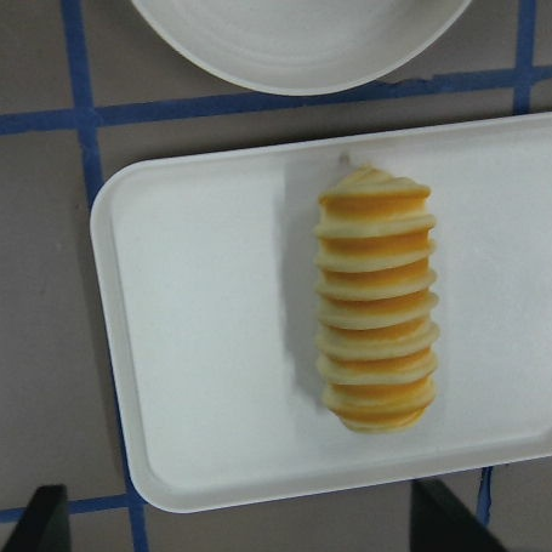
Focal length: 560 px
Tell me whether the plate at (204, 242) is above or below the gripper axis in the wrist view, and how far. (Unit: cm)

Up 6.7 cm

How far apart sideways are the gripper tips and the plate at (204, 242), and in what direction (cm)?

Left 0.7 cm

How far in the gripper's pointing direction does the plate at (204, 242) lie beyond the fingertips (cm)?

Roughly 16.7 cm

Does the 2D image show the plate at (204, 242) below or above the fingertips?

Above

